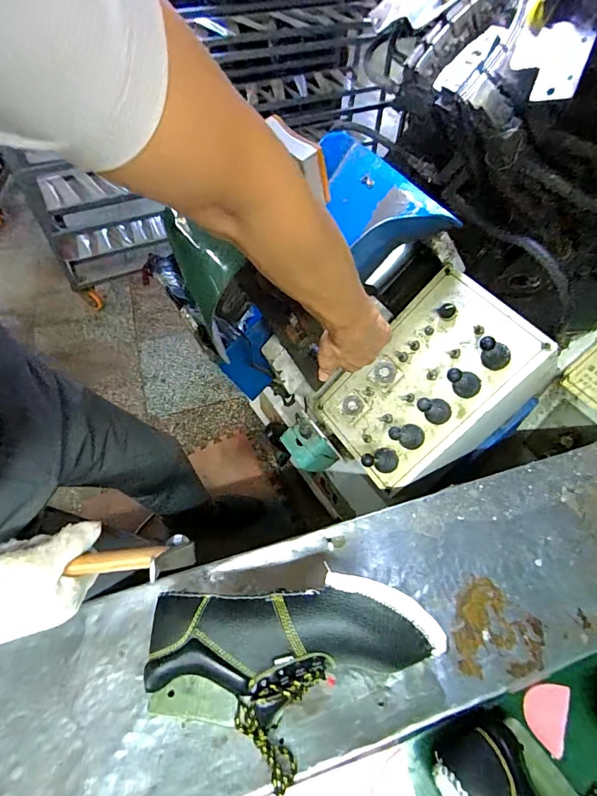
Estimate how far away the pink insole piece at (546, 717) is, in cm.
48.2
